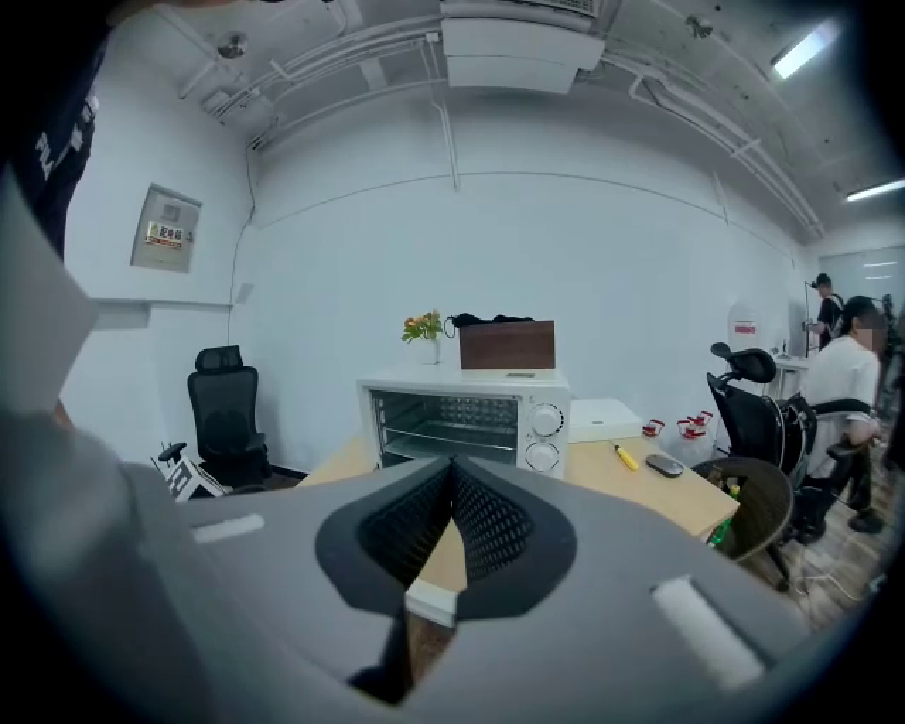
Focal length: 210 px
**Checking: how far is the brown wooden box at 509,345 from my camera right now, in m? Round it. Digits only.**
0.43

